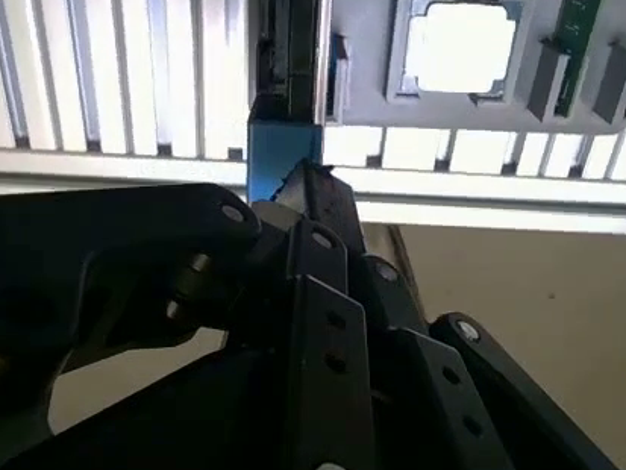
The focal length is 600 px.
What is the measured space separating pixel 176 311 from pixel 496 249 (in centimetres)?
129.9

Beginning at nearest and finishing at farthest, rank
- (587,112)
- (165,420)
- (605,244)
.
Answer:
(165,420) < (587,112) < (605,244)

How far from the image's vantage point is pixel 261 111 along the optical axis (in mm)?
162

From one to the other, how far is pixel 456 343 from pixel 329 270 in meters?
0.028

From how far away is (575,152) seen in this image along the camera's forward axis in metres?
0.344

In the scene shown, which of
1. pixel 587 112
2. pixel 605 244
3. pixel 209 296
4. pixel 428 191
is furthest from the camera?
pixel 605 244

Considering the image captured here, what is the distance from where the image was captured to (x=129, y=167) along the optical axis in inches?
13.53

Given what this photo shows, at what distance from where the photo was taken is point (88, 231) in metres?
0.089

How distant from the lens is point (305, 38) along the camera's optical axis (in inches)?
5.96

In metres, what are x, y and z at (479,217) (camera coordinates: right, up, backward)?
(0.100, 0.010, -0.363)

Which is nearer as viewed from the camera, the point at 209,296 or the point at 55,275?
the point at 55,275

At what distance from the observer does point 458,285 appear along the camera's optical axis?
1.382m

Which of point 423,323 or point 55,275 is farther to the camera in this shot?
point 423,323

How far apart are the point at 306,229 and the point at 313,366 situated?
4.3 cm

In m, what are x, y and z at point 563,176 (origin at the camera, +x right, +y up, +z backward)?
(0.143, 0.033, -0.347)

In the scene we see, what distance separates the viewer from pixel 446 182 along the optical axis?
0.350 m

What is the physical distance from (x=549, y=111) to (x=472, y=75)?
4.2 cm

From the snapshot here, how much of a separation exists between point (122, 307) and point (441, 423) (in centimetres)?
5.4

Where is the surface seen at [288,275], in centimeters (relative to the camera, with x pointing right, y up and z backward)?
(-0.4, -0.7, -10.6)

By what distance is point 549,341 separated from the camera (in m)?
1.472

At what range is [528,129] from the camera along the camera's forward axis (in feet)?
1.061

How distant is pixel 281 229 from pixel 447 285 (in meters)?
1.298

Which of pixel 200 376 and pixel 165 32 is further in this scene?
pixel 165 32
